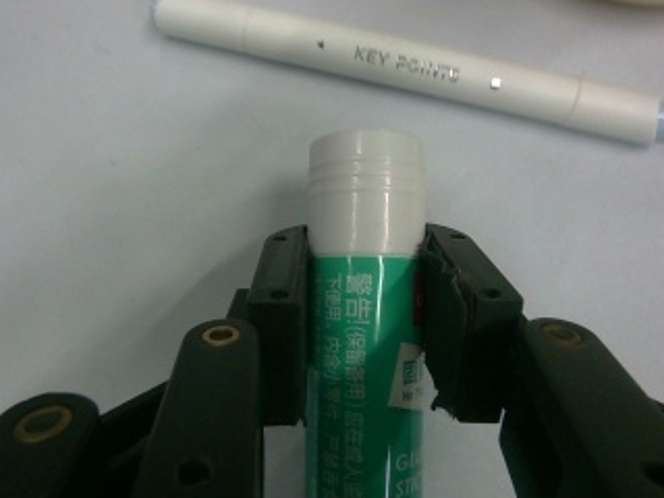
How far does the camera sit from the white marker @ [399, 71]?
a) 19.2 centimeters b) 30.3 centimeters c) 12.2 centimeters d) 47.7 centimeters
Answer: c) 12.2 centimeters
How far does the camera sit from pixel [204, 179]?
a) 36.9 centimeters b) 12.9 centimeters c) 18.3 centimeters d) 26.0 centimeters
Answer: b) 12.9 centimeters
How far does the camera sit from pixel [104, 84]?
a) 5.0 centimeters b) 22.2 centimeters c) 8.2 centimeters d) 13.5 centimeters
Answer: d) 13.5 centimeters
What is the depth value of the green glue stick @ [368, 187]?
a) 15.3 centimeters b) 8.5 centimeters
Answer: b) 8.5 centimeters
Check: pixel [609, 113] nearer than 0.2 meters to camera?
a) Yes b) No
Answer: a) Yes
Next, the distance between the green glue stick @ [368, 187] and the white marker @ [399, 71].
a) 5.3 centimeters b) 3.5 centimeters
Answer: a) 5.3 centimeters
